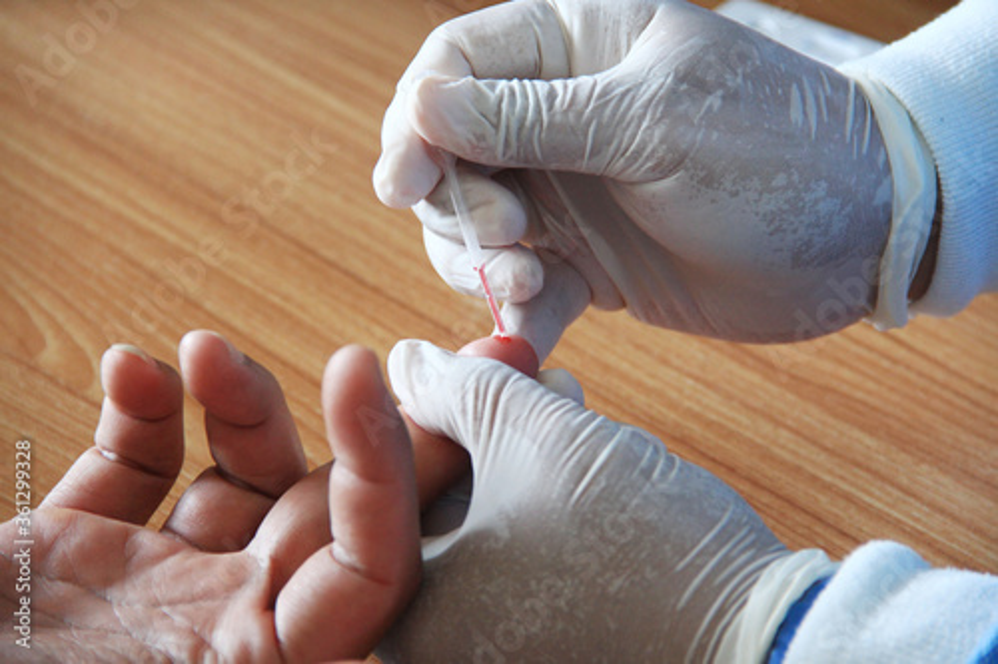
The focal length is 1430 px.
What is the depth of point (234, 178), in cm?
54.0
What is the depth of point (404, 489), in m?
0.350
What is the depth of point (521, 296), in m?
0.444
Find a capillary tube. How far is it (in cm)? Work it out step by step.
Pixel: (472, 238)
Endpoints: (444, 154), (501, 335)
Span in pixels = sqrt((501 - 444)^2 + (335 - 154)^2) = 190 px
Real span ≈ 5.8 cm
Distance = focal length * real span / span in pixels = 1430 * 5.8 / 190 = 43.7 cm
